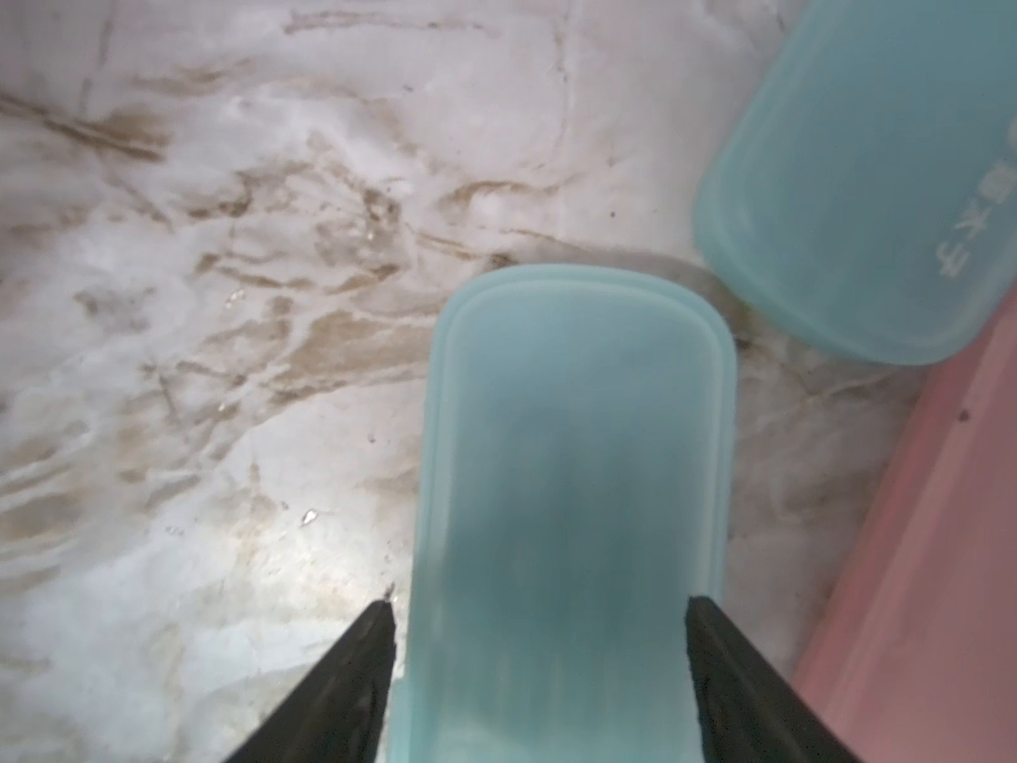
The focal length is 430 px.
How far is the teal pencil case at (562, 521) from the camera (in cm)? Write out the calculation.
Real span ≈ 8.4 cm
Opposite edges: (419, 506), (726, 540)
Apparent span = √((726 - 419)² + (540 - 506)²) = 309 px
Depth = focal length · real span / apparent span = 430 · 8.4 / 309 = 11.7 cm
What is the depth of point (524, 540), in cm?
11.4
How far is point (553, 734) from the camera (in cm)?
11.3
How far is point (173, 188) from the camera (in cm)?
11.6
